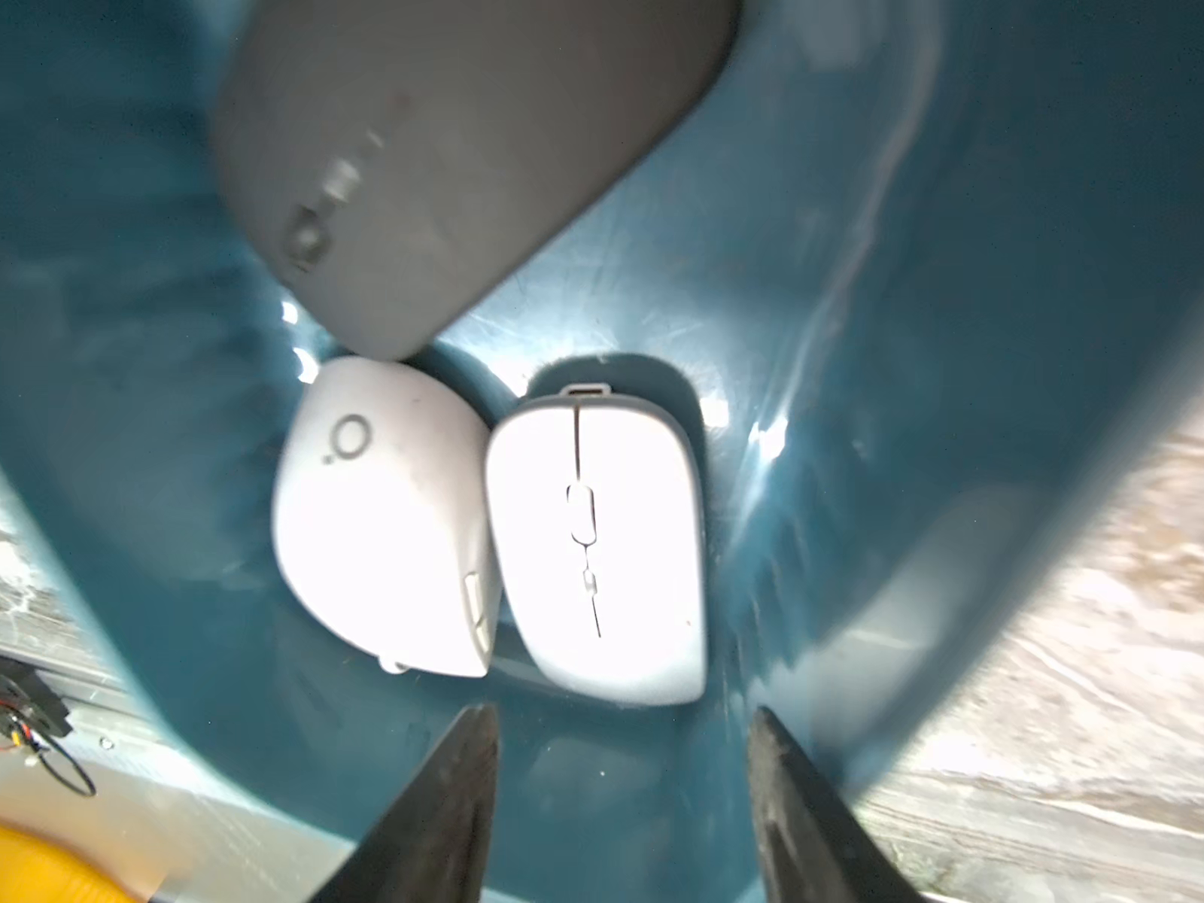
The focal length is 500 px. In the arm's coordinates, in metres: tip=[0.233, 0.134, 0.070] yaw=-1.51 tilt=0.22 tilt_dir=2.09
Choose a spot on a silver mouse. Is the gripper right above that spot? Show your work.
Silver mouse: pixel (600, 541)
Spot straight below the gripper: (656, 565)
Error right in the picture ≈ -0.015 m
Error up in the picture ≈ 0.007 m
Picture right, in the arm's axes = (cos(yaw), sin(yaw)) = (cos(-1.51), sin(-1.51)) = (0.061, -0.998)
Picture up, in the arm's axes = (-sin(yaw), cos(yaw)) = (0.998, 0.061)
Move = error right × picture right + error up × picture up = -0.015 × (0.061, -0.998) + 0.007 × (0.998, 0.061) = (0.006, 0.015) m
Target = tip + move = (0.233, 0.134) + (0.006, 0.015) = (0.239, 0.149) m
Length of the move = √(0.006² + 0.015²) = 0.016 m
Lined up (within 0.02 m)? 0.016 < 0.02, so yes
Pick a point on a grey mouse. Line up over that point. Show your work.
Grey mouse: pixel (455, 144)
Spot straight below the gripper: (656, 565)
Error right in the picture ≈ -0.039 m
Error up in the picture ≈ 0.089 m
Picture right, in the arm's axes = (cos(yaw), sin(yaw)) = (cos(-1.51), sin(-1.51)) = (0.061, -0.998)
Picture up, in the arm's axes = (-sin(yaw), cos(yaw)) = (0.998, 0.061)
Move = error right × picture right + error up × picture up = -0.039 × (0.061, -0.998) + 0.089 × (0.998, 0.061) = (0.086, 0.044) m
Target = tip + move = (0.233, 0.134) + (0.086, 0.044) = (0.319, 0.178) m
Length of the move = √(0.086² + 0.044²) = 0.097 m
Already lined up (within 0.02 m)? 0.097 ≥ 0.02, so no
